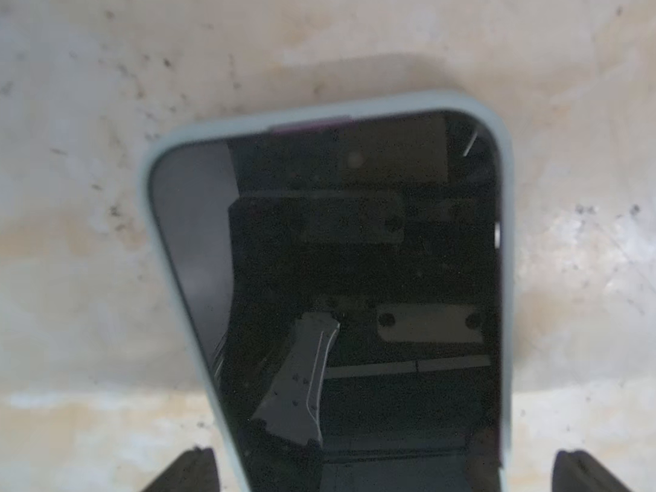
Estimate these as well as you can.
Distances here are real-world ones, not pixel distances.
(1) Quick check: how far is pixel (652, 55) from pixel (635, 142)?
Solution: 1.5 cm
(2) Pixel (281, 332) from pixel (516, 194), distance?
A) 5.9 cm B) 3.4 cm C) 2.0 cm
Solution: A)
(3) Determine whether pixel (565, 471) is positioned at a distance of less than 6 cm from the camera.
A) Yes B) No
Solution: B)
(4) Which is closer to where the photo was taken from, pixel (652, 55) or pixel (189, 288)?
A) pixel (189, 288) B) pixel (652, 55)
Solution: B)
